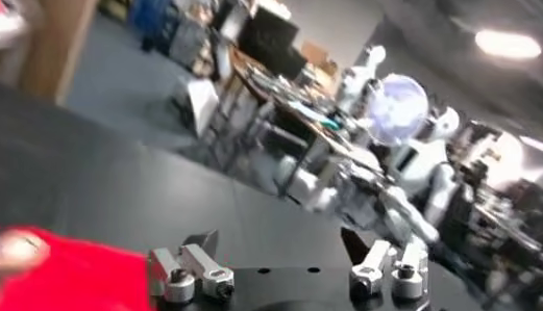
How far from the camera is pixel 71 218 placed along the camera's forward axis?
13.66 inches

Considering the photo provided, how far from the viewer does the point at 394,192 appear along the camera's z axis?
67.10 inches

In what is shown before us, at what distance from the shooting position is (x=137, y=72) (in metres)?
4.155

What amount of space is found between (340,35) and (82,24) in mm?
6489

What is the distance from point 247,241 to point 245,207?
0.099 meters

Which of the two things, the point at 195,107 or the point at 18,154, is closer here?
the point at 18,154

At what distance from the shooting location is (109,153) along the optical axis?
0.499 metres

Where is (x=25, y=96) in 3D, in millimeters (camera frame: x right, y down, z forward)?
(-373, -90, 511)

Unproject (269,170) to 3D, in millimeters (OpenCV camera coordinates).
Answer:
(-22, 148, 3497)

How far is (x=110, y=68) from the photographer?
377.5 cm

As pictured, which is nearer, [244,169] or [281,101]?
[281,101]

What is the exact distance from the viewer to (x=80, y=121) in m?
0.535

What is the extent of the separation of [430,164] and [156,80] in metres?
3.474

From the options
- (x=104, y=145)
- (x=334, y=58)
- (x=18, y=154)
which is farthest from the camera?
(x=334, y=58)

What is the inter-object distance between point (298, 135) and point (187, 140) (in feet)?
5.413

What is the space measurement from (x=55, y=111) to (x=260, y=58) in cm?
179.6

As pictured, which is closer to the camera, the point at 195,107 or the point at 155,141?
the point at 155,141

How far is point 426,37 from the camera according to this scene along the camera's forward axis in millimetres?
6097

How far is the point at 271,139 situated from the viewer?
13.873ft

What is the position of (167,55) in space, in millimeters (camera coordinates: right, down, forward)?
(-1847, -1771, 6035)

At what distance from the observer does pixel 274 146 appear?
167.35 inches

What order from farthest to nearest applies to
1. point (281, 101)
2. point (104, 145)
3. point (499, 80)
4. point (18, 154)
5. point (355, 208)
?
point (499, 80) → point (355, 208) → point (281, 101) → point (104, 145) → point (18, 154)

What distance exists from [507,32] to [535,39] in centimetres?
37.5
